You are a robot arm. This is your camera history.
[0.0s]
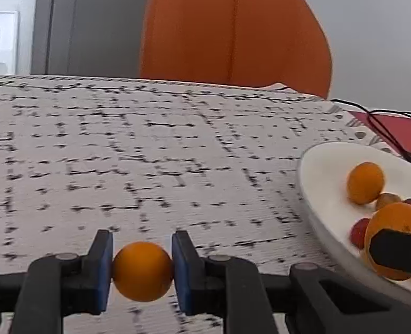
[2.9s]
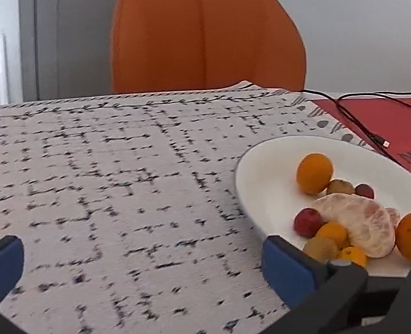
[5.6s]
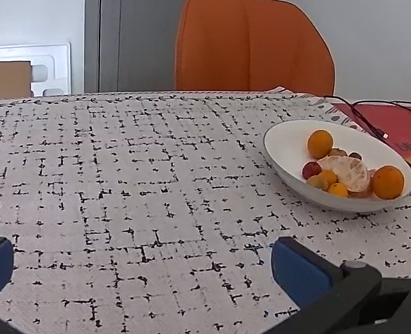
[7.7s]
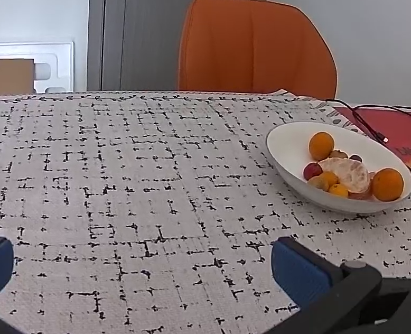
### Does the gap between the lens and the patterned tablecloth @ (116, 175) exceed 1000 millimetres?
Nope.

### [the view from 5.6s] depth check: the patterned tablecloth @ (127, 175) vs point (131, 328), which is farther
The patterned tablecloth @ (127, 175).

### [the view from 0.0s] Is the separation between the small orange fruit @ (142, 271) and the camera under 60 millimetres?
Nope.

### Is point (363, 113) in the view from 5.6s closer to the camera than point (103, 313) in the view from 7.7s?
Nope.

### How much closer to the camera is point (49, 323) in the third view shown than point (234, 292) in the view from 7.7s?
60 millimetres.

